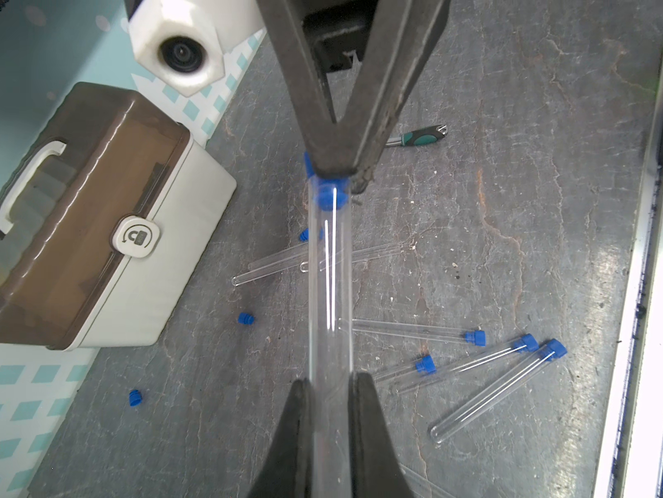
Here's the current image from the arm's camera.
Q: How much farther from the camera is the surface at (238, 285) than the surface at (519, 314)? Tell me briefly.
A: Around 14.3 cm, I think.
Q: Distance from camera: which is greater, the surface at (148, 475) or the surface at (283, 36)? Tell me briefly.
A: The surface at (148, 475) is farther.
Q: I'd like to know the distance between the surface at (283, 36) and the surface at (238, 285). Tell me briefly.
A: It's about 40.8 cm.
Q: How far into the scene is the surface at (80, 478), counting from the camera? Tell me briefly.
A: The camera is 44.7 cm from the surface at (80, 478).
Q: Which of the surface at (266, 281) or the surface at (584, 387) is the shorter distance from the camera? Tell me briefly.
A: Closer: the surface at (584, 387)
